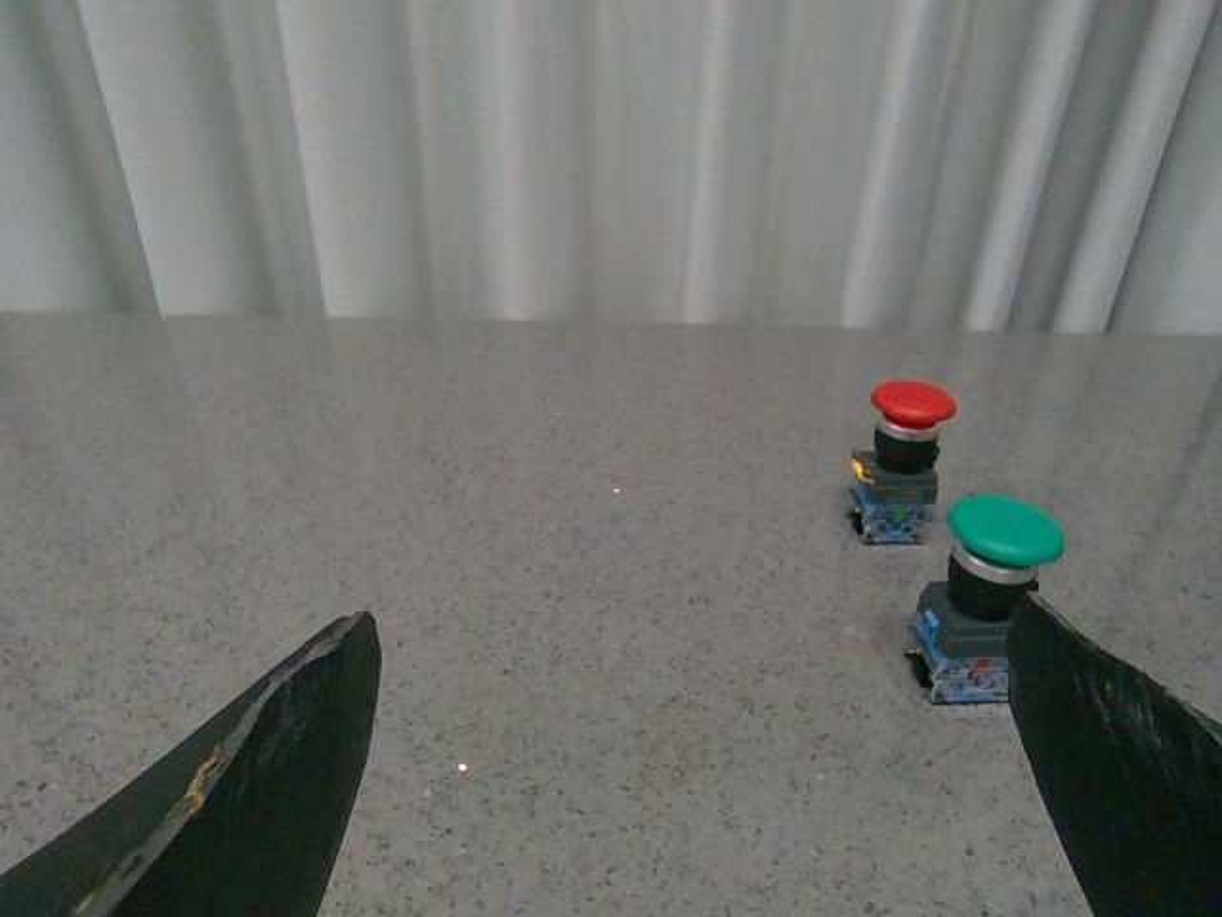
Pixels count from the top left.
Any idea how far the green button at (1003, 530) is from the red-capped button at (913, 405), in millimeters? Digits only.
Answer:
99
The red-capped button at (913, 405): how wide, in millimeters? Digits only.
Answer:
36
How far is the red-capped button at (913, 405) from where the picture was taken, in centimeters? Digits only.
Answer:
35.4
